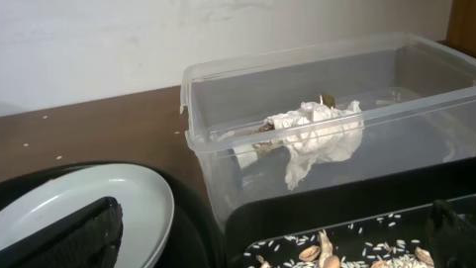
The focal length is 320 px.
The plate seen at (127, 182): still ahead of the fingertips after they advance 10 cm in the direction they face? Return JSON.
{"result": true}
Lateral offset, tool tip to the plate? Report lengths in centimeters. Return JSON. Count right as positive.
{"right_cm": -16.5}
